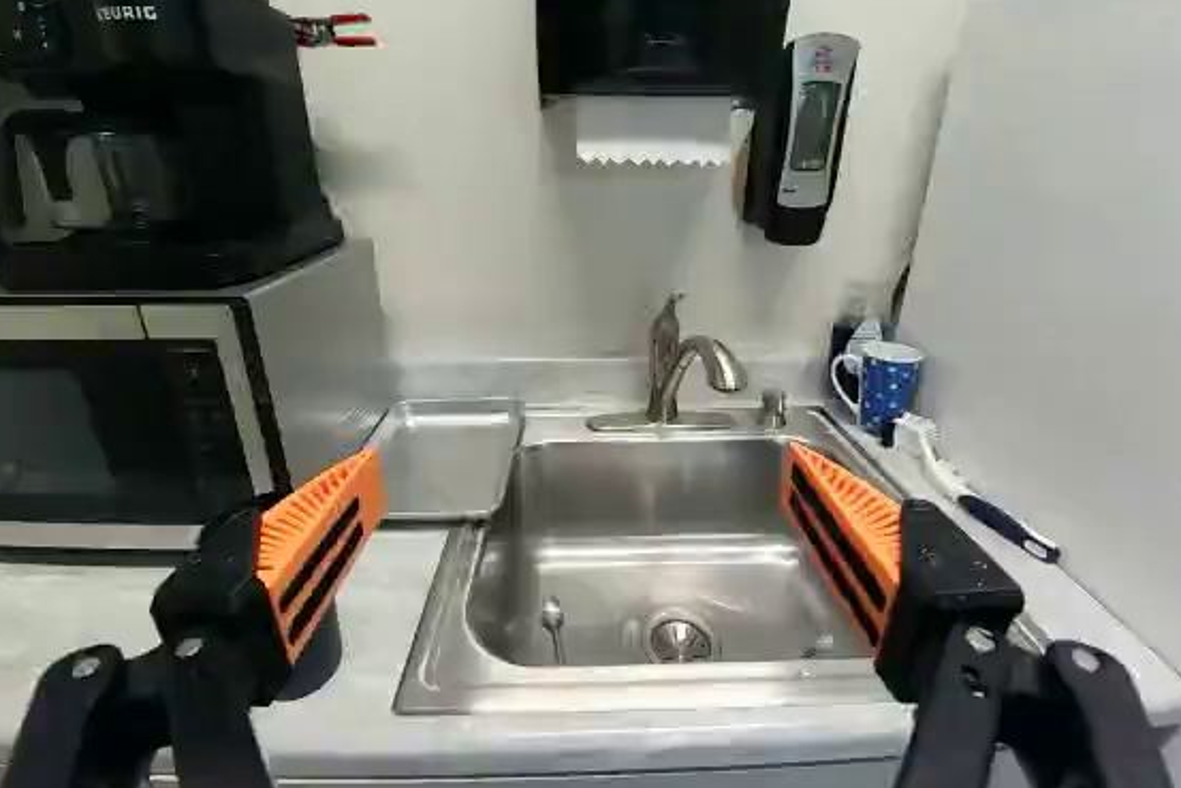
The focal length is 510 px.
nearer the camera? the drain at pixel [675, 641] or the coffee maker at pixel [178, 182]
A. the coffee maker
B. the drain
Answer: A
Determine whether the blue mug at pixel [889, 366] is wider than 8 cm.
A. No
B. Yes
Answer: B
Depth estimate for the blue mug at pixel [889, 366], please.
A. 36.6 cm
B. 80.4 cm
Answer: B
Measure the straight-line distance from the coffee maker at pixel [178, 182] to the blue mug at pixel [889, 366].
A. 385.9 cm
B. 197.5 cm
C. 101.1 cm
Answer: C
